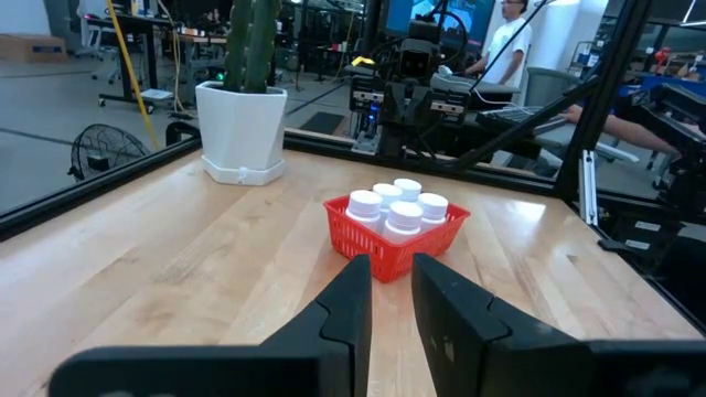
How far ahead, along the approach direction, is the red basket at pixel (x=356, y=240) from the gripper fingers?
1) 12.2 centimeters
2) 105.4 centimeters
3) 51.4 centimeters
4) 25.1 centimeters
4)
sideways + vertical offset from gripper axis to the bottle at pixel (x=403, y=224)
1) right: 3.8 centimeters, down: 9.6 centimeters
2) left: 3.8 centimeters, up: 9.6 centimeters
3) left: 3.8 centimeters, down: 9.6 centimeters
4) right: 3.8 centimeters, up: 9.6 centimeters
1)
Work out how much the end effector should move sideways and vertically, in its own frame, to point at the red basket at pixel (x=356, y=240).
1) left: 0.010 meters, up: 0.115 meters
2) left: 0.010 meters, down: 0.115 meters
2)
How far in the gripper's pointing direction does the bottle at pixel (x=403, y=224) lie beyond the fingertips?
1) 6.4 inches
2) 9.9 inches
2)
